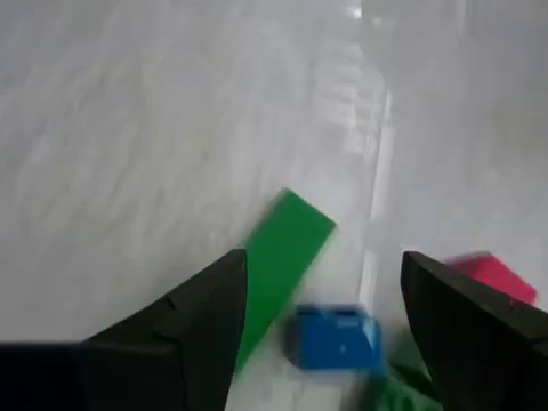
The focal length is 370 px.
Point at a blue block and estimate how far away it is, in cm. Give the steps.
Pixel: (339, 331)
Edges: (299, 339), (381, 339)
Size in pixels = 381 - 299 = 82 px
Physical size ~ 3.2 cm
Depth = focal length * physical size / size in pixels = 370 * 3.2 / 82 = 14.4 cm
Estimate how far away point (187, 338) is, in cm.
6.1
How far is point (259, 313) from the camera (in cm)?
15.2
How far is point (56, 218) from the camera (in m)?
0.163
